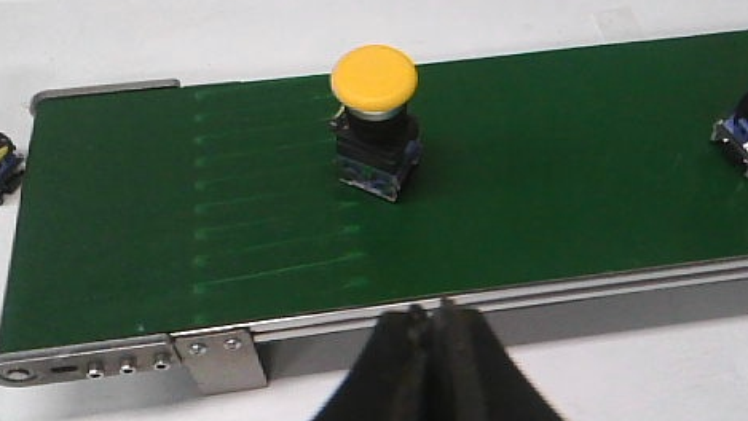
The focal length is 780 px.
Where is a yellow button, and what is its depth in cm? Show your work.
Position in the image: (375, 74)
Opposite edges: (330, 78), (417, 78)
Size in the image = 417 − 330 = 87 px
Actual size ≈ 3.8 cm
Distance from the camera = focal length × actual size ÷ size in the image = 780 × 3.8 ÷ 87 = 34.1 cm
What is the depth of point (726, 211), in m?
0.394
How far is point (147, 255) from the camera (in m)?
0.371
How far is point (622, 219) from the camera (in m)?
0.390
